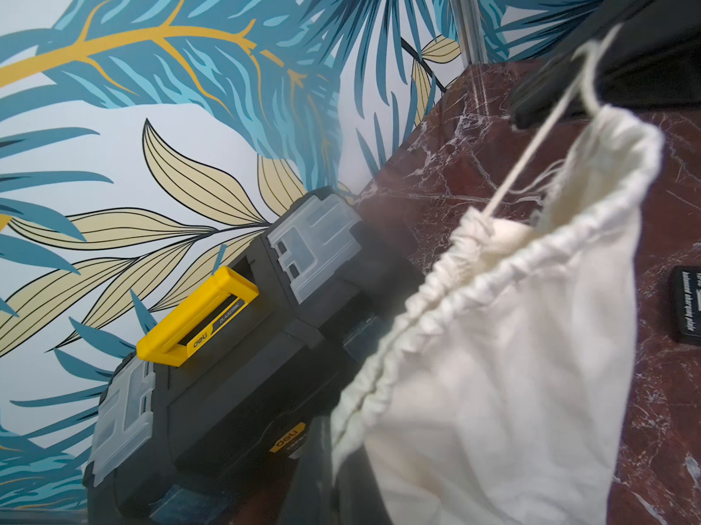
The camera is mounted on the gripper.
Query: Let me know the depth of the surface at (8, 295).
Result: Around 13.9 inches.
Query: Let me know the depth of the surface at (153, 162).
Result: Around 16.1 inches.
Query: Let me know the depth of the surface at (123, 53).
Result: Around 14.0 inches.
Query: Let me know the depth of the surface at (349, 64).
Result: Around 21.7 inches.
